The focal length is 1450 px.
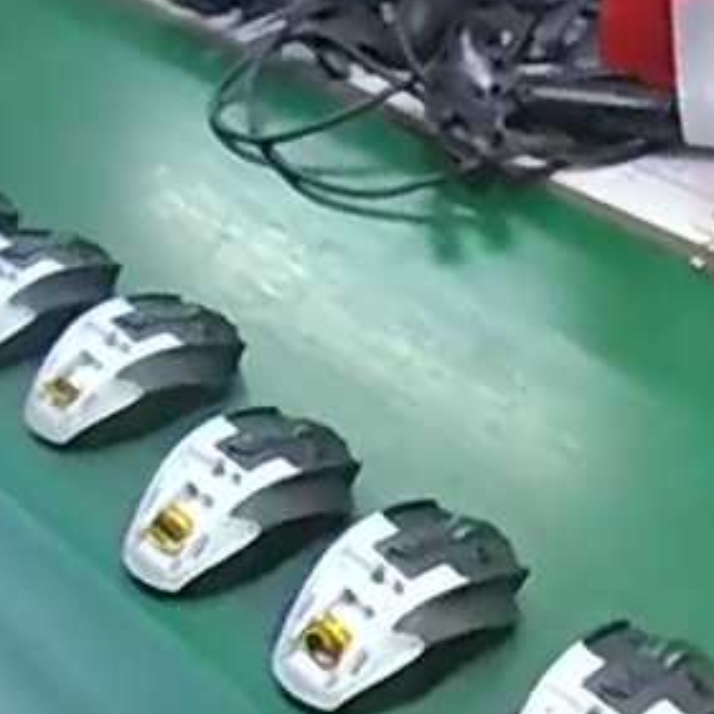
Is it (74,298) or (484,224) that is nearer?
(74,298)

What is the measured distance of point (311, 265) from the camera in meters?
0.839

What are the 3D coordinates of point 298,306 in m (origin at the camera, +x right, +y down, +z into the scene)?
(-0.032, -0.028, 0.803)

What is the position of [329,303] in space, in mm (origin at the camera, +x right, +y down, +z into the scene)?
(-15, -30, 806)

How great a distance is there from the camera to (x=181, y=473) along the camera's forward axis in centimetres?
65.5

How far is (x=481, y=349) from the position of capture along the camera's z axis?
2.573ft

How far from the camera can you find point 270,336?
77.8 centimetres

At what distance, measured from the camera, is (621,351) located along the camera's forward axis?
0.920 metres

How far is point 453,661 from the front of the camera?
1.947 feet

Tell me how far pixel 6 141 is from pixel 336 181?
1.664 feet

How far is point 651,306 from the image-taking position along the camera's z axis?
35.92 inches

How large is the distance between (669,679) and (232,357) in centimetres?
29.9

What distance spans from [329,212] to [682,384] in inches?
9.83

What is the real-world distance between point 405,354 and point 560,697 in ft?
0.862

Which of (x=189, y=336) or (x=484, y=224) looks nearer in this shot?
(x=189, y=336)

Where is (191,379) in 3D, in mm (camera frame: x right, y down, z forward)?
(-83, 11, 732)

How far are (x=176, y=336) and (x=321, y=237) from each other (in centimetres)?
15.5

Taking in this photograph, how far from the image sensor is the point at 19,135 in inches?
51.60

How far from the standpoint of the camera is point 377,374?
30.07 inches

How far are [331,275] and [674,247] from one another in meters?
0.208
